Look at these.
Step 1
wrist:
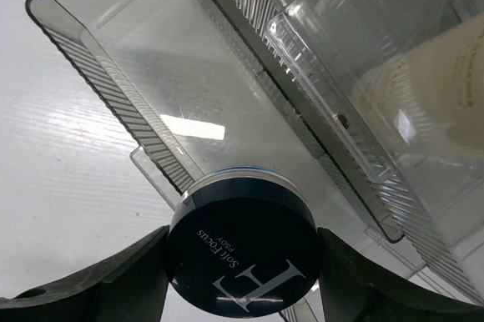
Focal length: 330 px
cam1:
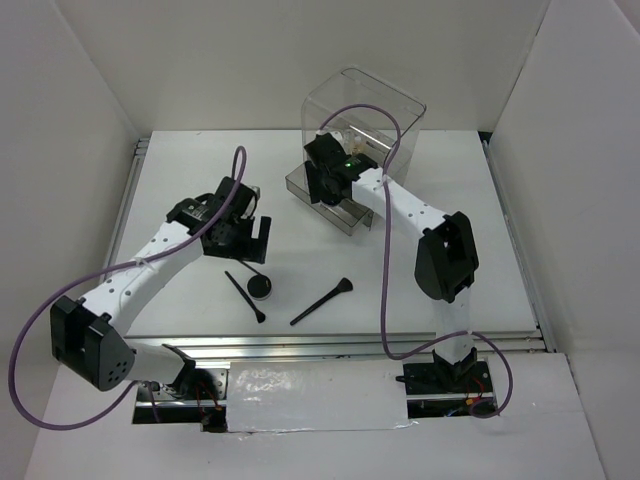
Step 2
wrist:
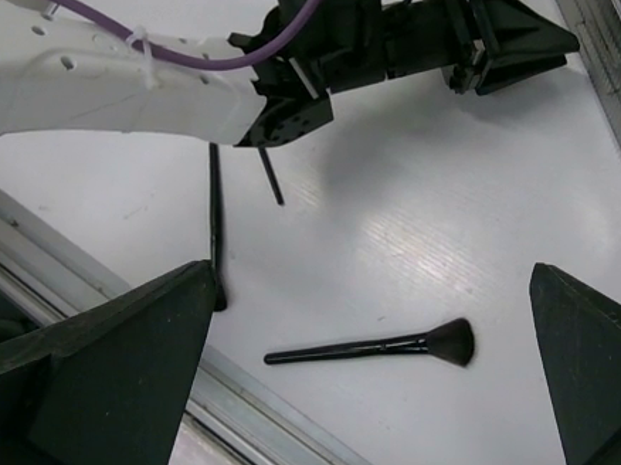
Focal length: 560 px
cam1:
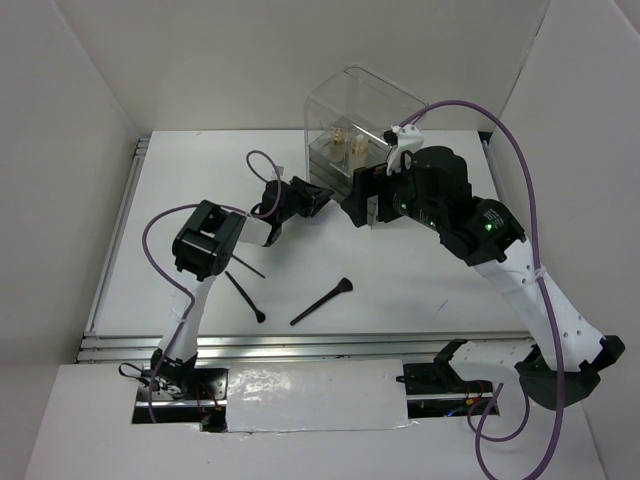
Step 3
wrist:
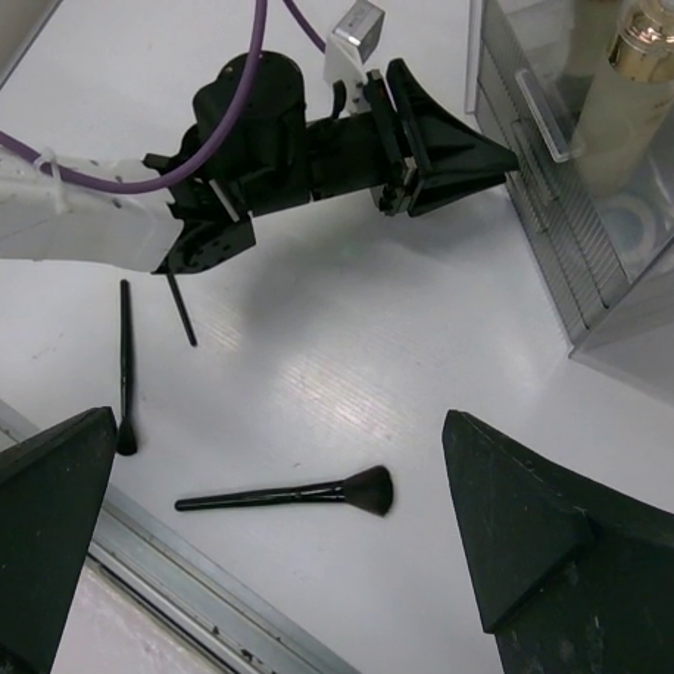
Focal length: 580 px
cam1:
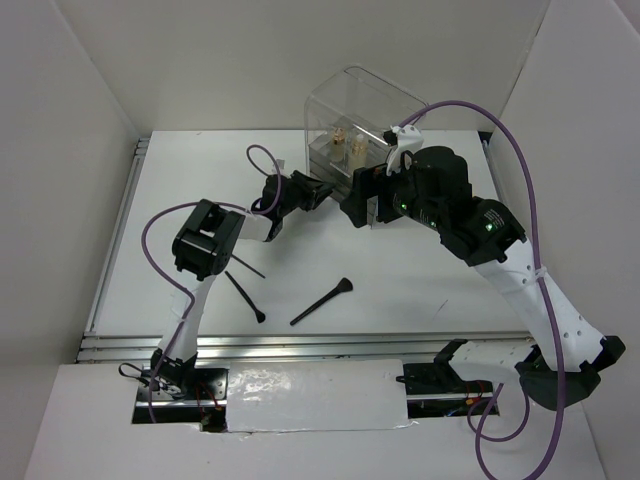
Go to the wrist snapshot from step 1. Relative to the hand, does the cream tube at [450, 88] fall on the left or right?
Right.
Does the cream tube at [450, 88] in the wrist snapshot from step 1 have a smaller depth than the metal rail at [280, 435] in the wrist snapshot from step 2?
Yes.
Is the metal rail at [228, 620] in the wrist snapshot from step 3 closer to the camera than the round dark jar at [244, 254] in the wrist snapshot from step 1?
No.
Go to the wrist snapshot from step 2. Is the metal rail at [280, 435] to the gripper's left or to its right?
Left.
